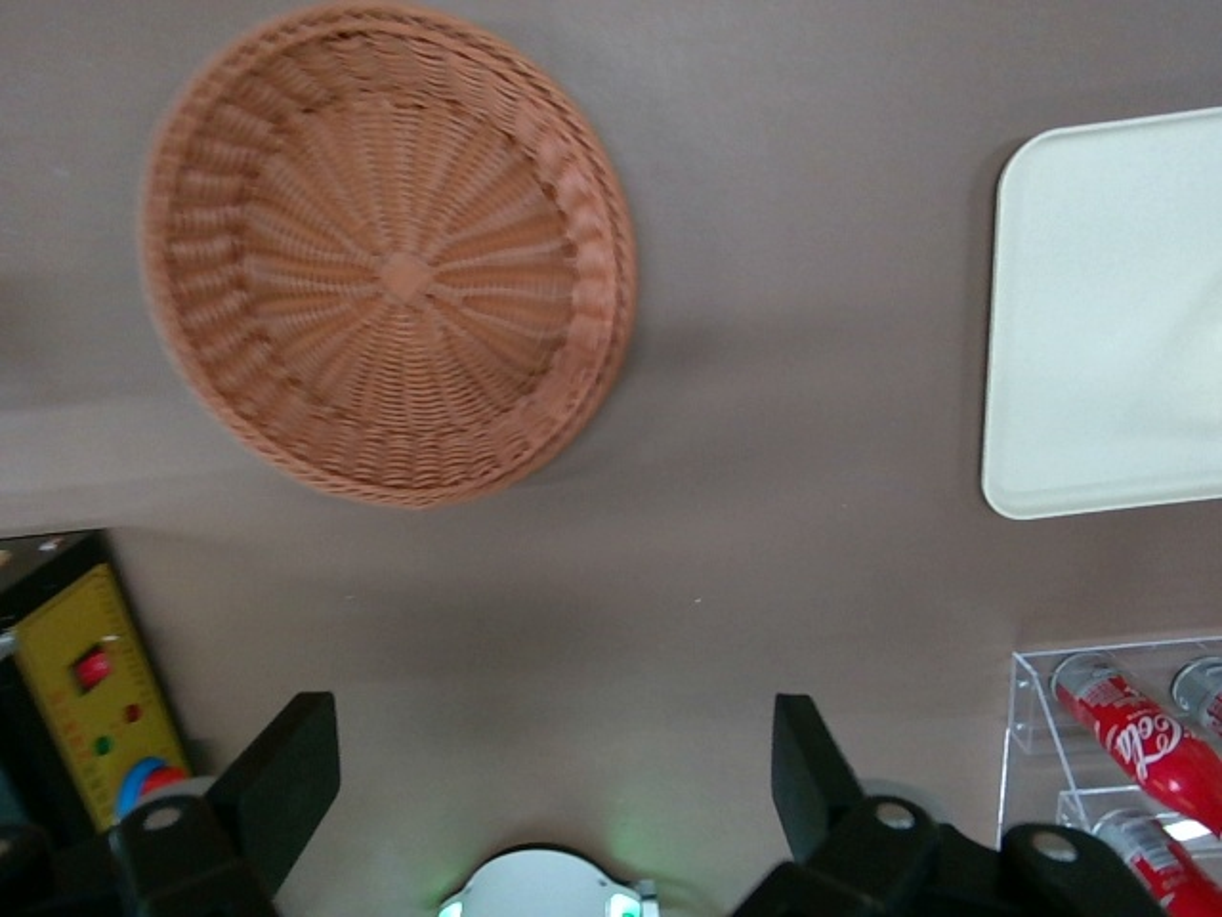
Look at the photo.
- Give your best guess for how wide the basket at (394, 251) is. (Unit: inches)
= 11.4
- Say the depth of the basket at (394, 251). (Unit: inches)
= 18.9
